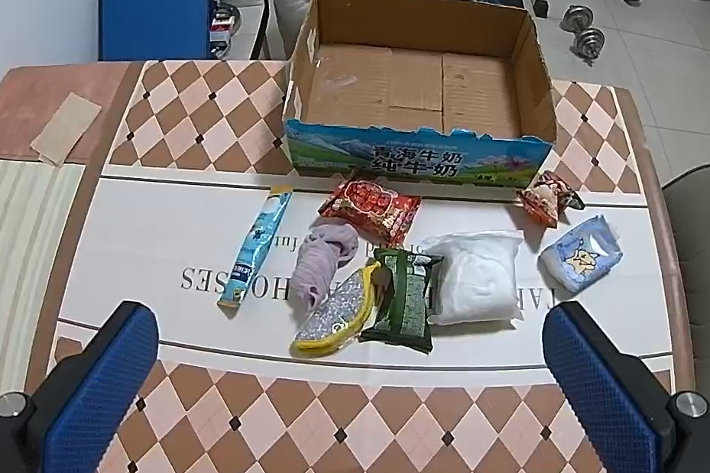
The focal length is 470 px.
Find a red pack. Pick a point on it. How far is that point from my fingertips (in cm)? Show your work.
Where the fingertips would meet: at (347, 291), depth ≈ 13.1 cm
Red pack: at (369, 209), depth ≈ 57.2 cm
Forward = object depth − fingertip depth = 57.2 − 13.1 = 44.1 cm
Right of the fingertips ≈ 2.5 cm
Down from the fingertips ≈ 1.6 cm
Total distance = √(forward² + right² + down²) = √(44.1² + 2.5² + 1.6²) = 44.2 cm
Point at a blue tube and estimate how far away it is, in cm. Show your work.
Position in the image: (256, 244)
Opposite edges: (227, 308), (281, 193)
Span in the image = √((281 − 227)² + (308 − 193)²) = 127 px
Actual span ≈ 15.9 cm
Distance = focal length × actual span / span in the image = 470 × 15.9 / 127 = 58.8 cm
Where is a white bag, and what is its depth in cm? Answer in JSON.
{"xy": [476, 278], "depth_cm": 50.0}
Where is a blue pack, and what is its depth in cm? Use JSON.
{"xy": [581, 255], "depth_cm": 54.1}
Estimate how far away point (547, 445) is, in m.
0.441
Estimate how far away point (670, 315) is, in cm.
51.2
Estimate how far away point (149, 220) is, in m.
0.597
